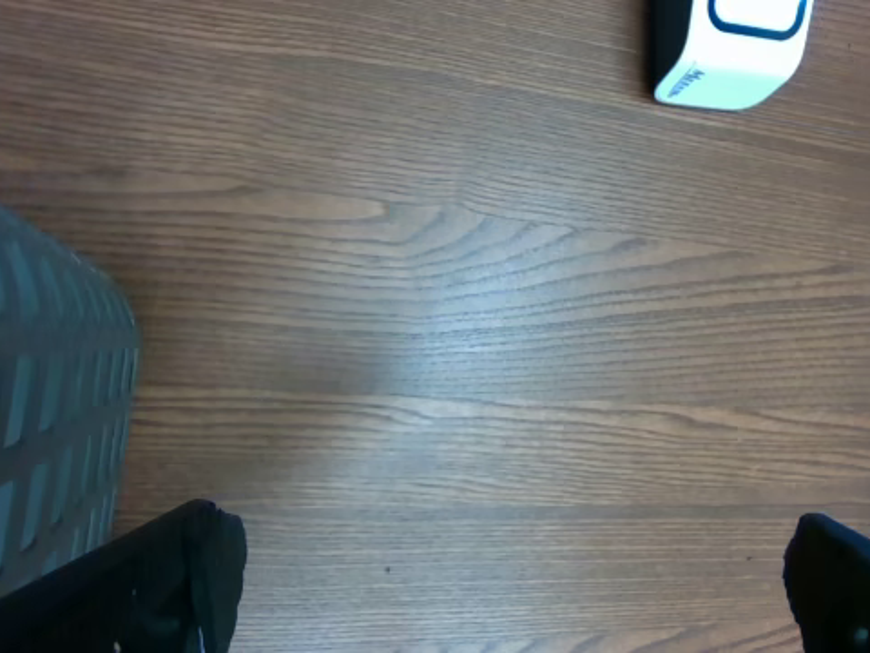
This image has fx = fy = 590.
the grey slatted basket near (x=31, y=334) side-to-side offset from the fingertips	14 cm to the left
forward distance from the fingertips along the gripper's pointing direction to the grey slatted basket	8 cm
